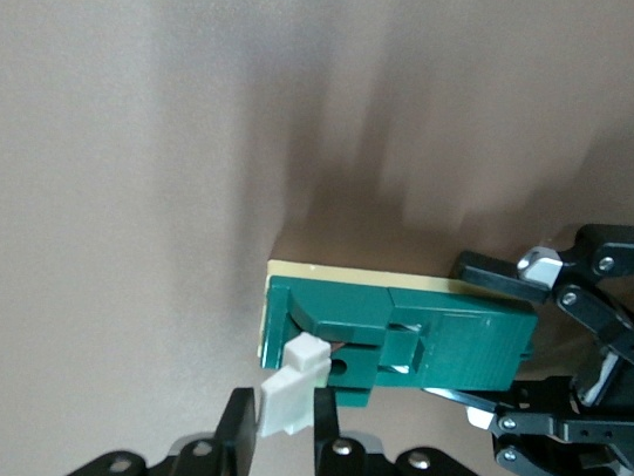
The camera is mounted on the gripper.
Q1. The spot at pixel (226, 337) further away than the spot at pixel (252, 40)? Write 1 for yes and 0 for no.
A1. 1

Q2. Tell me the distance from the camera to the spot at pixel (50, 102). I need it in mm. Digits only.
A2. 175

Q3. What's the z-distance of the spot at pixel (604, 407) from the camera in mm? Digits only.
A3. 191

Q4. Estimate the camera's range to the spot at pixel (72, 324). I need it in mm. Digits only.
A4. 213

Q5. What's the distance to the spot at pixel (240, 280) from the camera position in mm? Digits only.
A5. 210

Q6. From where this photo was taken, how far away is the spot at pixel (482, 219) in mm? Digits only.
A6. 207

